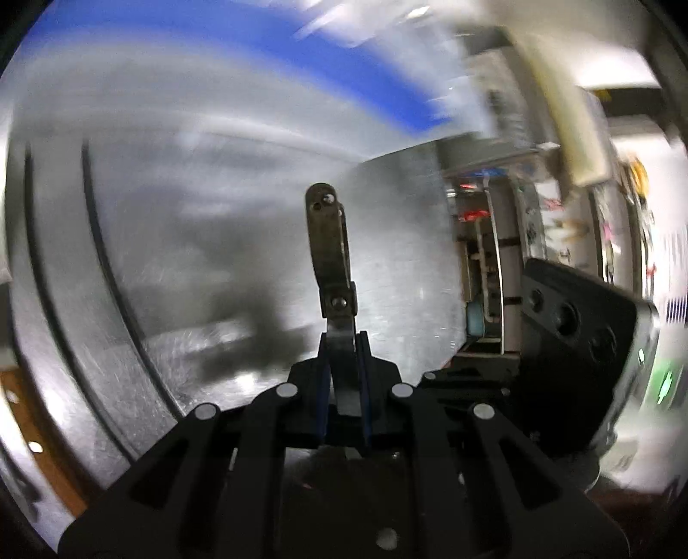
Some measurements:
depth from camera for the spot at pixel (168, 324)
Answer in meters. 0.135 m.
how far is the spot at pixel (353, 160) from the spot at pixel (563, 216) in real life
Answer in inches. 102.6 in.
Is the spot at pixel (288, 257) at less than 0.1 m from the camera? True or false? False.
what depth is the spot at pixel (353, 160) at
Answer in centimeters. 26.7 cm.
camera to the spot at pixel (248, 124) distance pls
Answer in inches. 6.8 in.
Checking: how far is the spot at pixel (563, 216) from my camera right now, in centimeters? 178.8 cm.
